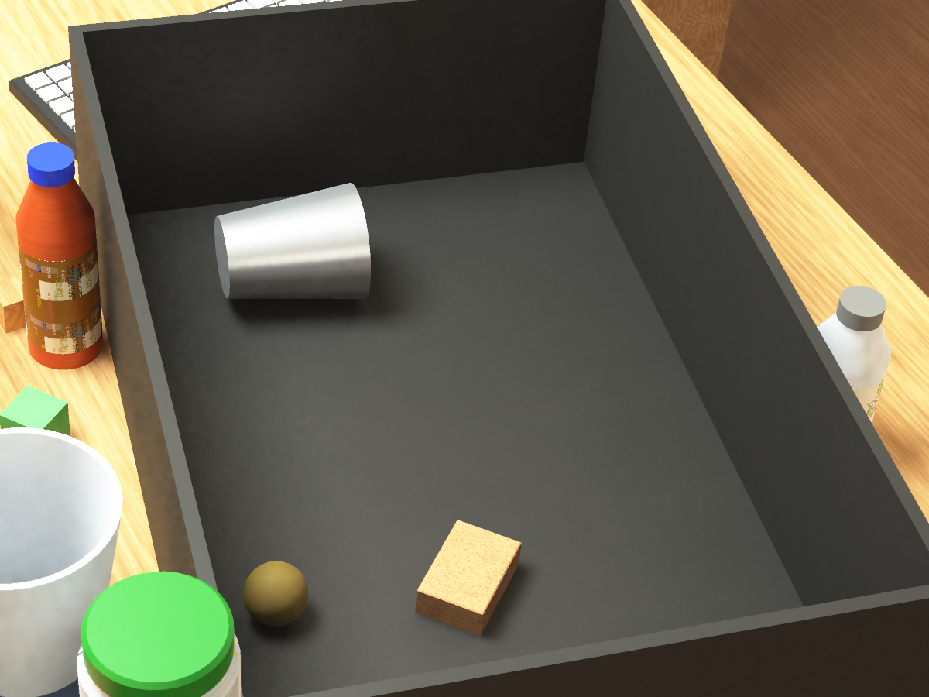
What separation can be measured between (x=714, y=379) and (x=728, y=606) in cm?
17.6

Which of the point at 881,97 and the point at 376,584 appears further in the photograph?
the point at 881,97

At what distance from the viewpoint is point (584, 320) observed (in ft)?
4.95

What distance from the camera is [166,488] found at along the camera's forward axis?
1190 mm

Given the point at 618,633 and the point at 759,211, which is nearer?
the point at 618,633

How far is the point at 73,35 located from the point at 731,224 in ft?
1.53

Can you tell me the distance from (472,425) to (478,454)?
0.03 metres

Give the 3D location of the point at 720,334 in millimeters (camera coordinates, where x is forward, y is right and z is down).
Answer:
(1404, 172, -10)

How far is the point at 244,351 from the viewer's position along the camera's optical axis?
4.786ft

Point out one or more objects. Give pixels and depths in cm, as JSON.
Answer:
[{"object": "ball", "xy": [275, 593], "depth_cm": 125.7}, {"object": "cup", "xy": [296, 248], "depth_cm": 144.3}]

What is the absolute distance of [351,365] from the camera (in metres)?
1.46

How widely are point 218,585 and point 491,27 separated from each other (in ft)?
1.56

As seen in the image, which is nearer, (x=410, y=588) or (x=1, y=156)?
(x=410, y=588)

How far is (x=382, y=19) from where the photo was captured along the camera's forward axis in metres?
1.50

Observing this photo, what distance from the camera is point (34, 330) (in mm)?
1419

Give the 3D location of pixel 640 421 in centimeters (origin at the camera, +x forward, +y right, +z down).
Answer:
(143.6, 12.1, 5.0)

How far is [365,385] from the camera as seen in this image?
1443 millimetres

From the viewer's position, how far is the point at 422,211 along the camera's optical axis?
5.194ft
